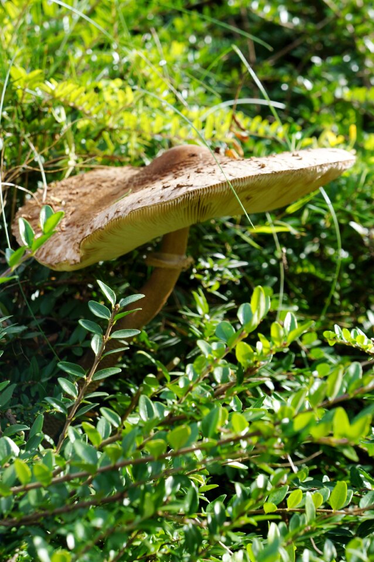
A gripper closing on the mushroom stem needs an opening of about 16 mm.
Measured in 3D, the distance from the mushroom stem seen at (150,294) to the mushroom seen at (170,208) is 92 mm.
